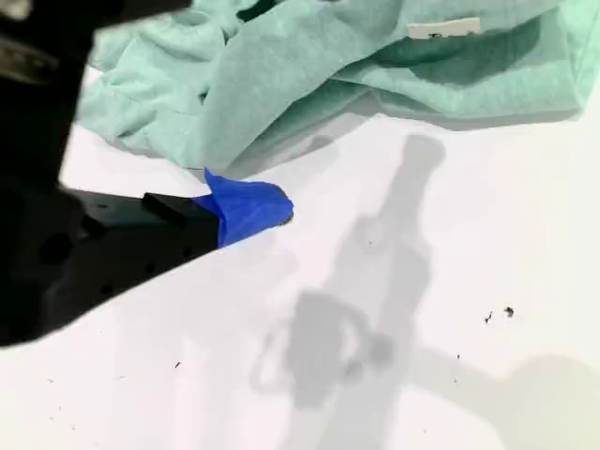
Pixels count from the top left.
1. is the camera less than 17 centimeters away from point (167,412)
no
